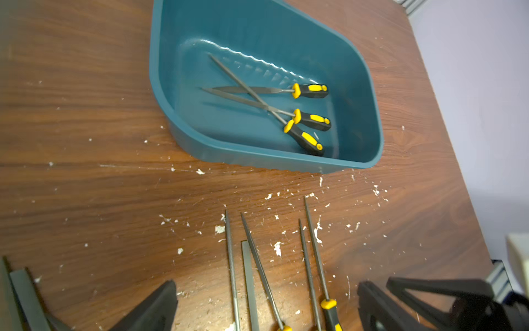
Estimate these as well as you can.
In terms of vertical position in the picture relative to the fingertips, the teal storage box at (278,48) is further up.
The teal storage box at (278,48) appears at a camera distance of 23.7 cm.
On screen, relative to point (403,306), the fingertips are higher.
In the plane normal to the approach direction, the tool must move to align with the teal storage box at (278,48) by 1.7 cm right and 12.0 cm up.
